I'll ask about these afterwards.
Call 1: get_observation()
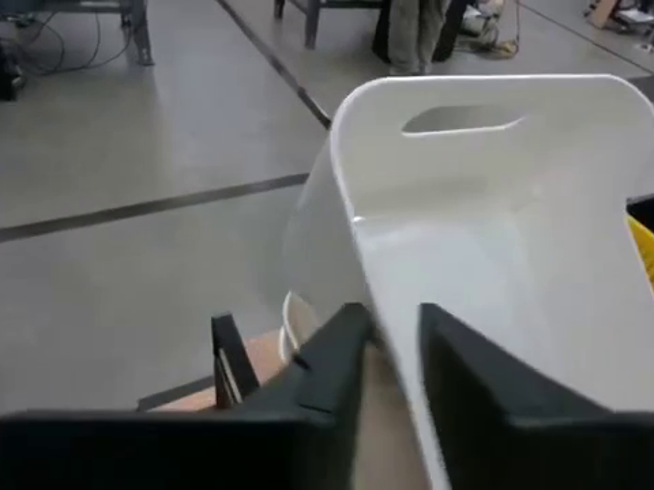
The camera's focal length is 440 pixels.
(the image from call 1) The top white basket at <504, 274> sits 20.5 centimetres from the camera.
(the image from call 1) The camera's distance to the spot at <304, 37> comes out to 321.9 centimetres.
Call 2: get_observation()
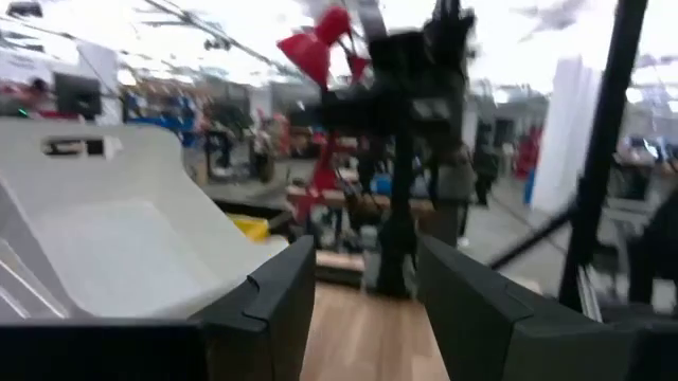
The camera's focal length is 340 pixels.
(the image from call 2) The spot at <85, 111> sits 369.7 centimetres from the camera.
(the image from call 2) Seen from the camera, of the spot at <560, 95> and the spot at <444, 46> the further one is the spot at <560, 95>.
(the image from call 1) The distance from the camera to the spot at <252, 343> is 29.4 centimetres.
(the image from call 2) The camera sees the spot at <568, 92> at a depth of 413.5 centimetres.
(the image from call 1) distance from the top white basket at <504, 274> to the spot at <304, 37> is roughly 338.6 centimetres
